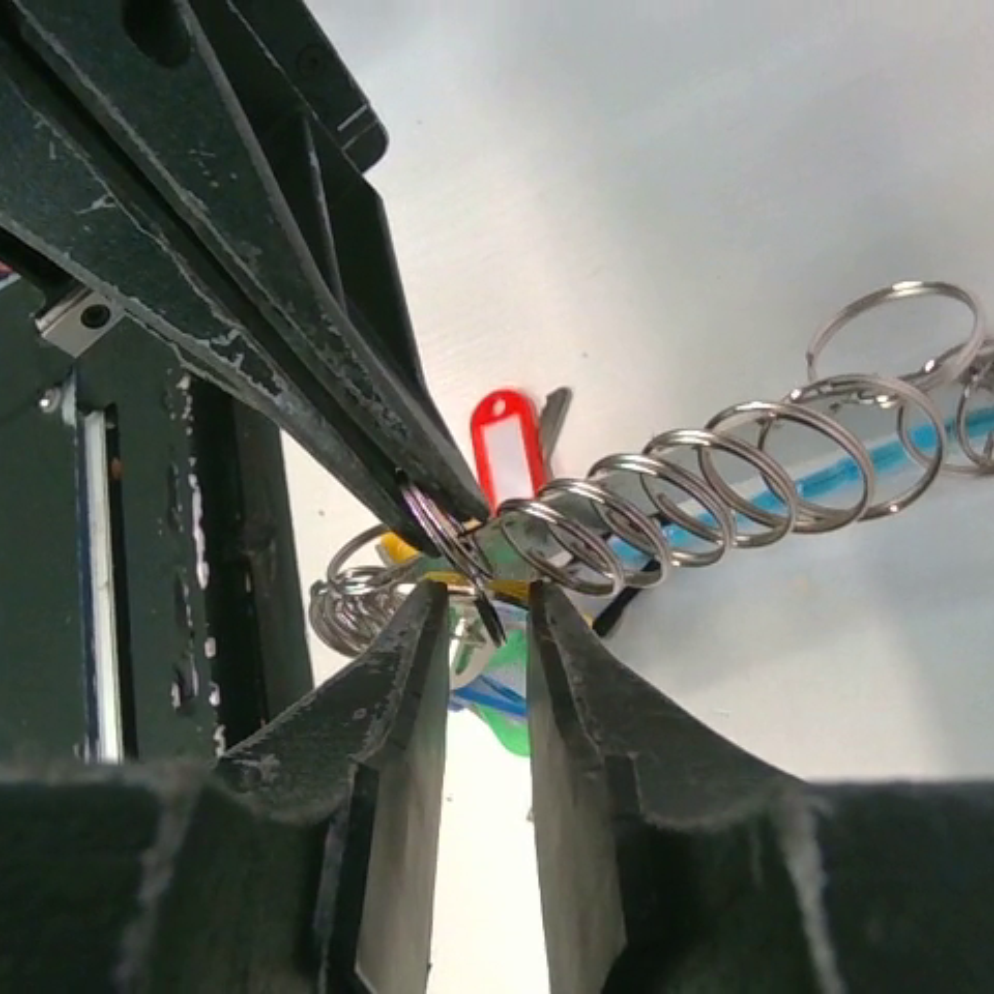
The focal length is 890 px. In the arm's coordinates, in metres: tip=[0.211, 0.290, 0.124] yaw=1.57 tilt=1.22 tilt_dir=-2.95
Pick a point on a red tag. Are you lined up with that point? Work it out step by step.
Red tag: pixel (504, 419)
Spot straight below the gripper: (485, 600)
Offset right in the picture ≈ -0.055 m (measured parallel to the ground, though from here the point appears right of the landing spot)
Offset up in the picture ≈ 0.083 m
Picture right, in the arm's axes = (cos(yaw), sin(yaw)) = (cos(1.57), sin(1.57)) = (0.001, 1.000)
Picture up, in the arm's axes = (-sin(yaw), cos(yaw)) = (-1.000, 0.001)
Move = offset right · picture right + offset up · picture up = -0.055 · (0.001, 1.000) + 0.083 · (-1.000, 0.001) = (-0.083, -0.055) m
Target = tip + move = (0.211, 0.290) + (-0.083, -0.055) = (0.128, 0.235) m
Length of the move = √((-0.083)² + (-0.055)²) = 0.100 m
Lined up (within 0.02 m)? 0.100 ≥ 0.02, so no
